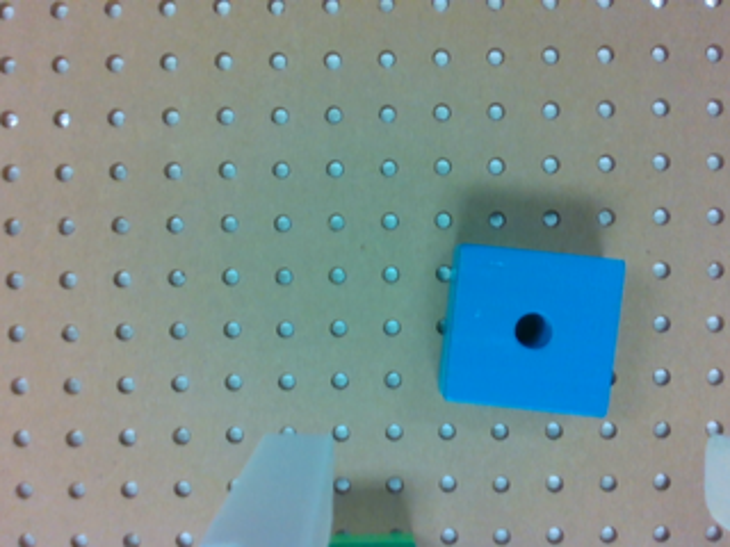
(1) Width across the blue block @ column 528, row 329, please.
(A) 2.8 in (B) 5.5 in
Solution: (A) 2.8 in
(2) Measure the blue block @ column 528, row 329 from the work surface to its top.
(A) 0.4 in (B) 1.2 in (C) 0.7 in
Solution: (B) 1.2 in
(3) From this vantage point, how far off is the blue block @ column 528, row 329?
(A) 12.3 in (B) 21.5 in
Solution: (A) 12.3 in
